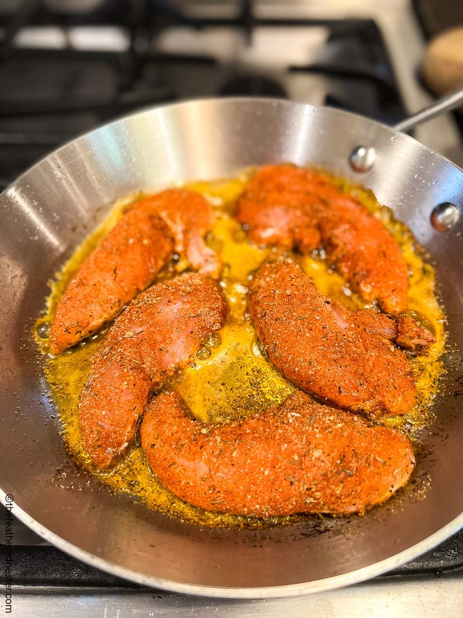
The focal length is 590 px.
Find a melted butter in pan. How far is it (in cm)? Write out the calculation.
Location: (232, 351)
Edge pixels: (62, 422), (426, 264)
Size in the image = √((426 - 62)² + (422 - 264)²) = 397 px
Real size ≈ 19.9 cm
Depth = focal length × real size / size in the image = 590 × 19.9 / 397 = 29.6 cm
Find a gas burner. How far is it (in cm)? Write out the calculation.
Location: (252, 87)
Edge pixels: (221, 86), (284, 88)
Size in the image = √((284 - 221)² + (88 - 86)²) = 63 px
Real size ≈ 4.8 cm
Depth = focal length × real size / size in the image = 590 × 4.8 / 63 = 45.0 cm
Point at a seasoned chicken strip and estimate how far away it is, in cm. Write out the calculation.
Location: (274, 458)
Edge pixels: (143, 447), (411, 467)
Size in the image = √((411 - 143)² + (467 - 447)²) = 269 px
Real size ≈ 11.6 cm
Depth = focal length × real size / size in the image = 590 × 11.6 / 269 = 25.4 cm
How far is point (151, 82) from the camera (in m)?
0.462
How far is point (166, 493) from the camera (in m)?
0.264
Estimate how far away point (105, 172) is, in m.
0.343
